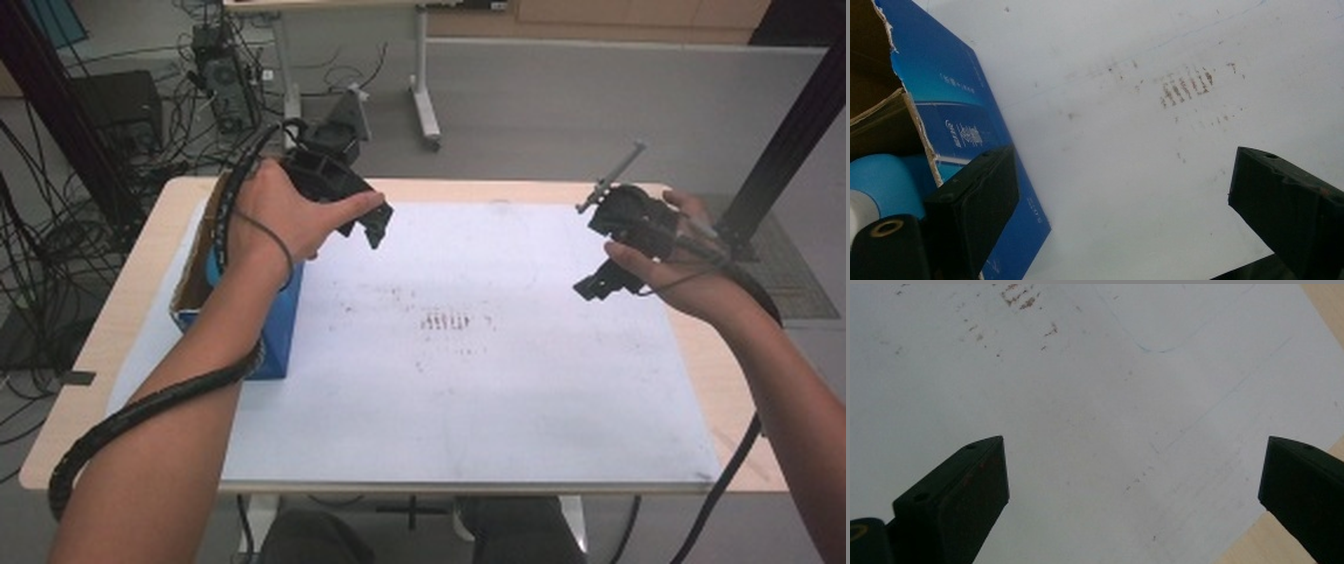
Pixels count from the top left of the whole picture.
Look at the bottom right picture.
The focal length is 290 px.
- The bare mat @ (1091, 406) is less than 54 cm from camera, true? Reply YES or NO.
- YES
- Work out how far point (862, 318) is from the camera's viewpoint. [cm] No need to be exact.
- 25 cm
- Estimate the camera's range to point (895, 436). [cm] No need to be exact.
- 25 cm
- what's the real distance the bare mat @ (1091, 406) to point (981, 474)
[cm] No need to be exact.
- 20 cm
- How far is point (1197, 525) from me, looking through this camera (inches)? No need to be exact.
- 11 in
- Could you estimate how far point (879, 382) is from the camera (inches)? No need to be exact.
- 10 in
